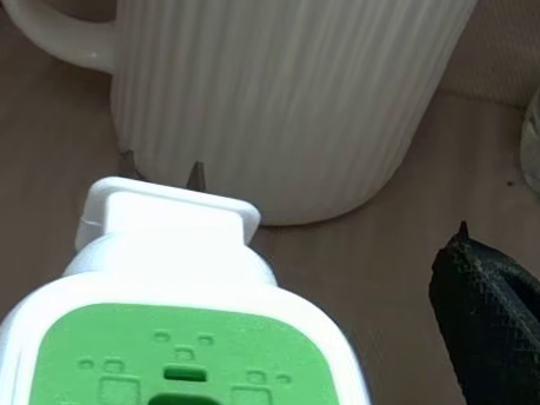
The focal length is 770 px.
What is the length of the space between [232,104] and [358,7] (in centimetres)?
3.8

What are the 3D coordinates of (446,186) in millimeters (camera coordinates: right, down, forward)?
(52, -4, 257)

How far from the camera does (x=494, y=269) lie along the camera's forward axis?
0.12 meters

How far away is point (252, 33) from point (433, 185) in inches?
3.62

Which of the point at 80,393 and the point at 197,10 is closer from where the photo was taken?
the point at 80,393

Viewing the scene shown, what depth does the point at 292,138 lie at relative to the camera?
209 millimetres

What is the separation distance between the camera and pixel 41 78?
0.833 ft

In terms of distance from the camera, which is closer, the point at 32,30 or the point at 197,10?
the point at 197,10

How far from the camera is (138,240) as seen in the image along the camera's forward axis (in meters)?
0.10

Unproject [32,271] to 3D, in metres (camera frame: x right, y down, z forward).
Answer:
(-0.062, 0.018, 0.195)

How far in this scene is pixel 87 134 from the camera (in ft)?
0.78

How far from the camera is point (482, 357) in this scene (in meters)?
0.11

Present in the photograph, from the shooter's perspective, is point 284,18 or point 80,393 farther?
point 284,18

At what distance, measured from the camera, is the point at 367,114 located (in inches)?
8.30

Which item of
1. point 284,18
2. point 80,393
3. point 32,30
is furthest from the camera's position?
point 32,30

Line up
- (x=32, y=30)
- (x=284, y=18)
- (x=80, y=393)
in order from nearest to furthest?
(x=80, y=393)
(x=284, y=18)
(x=32, y=30)

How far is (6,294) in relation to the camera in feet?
0.61

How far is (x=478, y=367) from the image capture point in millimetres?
114

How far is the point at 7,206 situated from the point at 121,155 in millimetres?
41

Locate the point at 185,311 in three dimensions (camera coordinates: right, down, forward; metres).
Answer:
(-0.010, 0.013, 0.090)

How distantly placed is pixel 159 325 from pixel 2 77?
189 millimetres

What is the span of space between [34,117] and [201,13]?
0.08 meters

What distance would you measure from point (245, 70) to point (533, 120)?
0.11 meters
